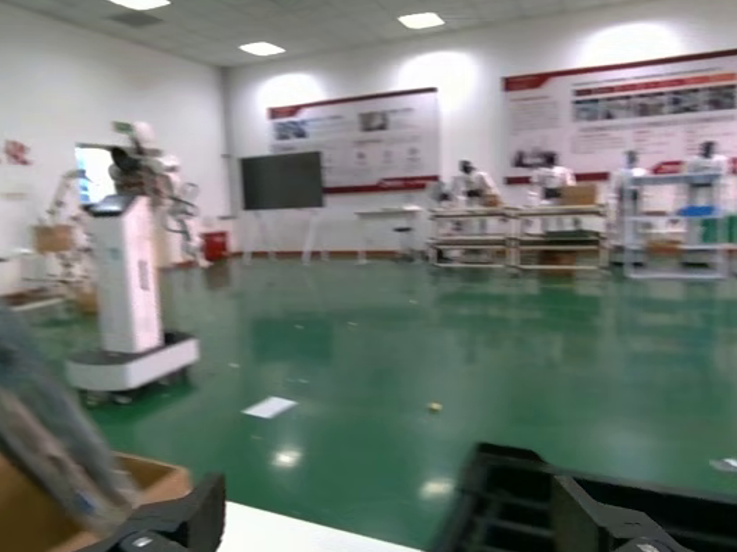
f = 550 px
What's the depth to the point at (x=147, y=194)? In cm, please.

Around 333.6 cm

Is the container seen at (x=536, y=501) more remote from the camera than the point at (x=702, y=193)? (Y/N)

N

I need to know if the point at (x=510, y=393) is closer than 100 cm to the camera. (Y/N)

N

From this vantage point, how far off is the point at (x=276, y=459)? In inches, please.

Around 94.0 in

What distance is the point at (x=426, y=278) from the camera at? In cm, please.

Around 648.7 cm

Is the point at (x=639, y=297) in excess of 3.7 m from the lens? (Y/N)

Y

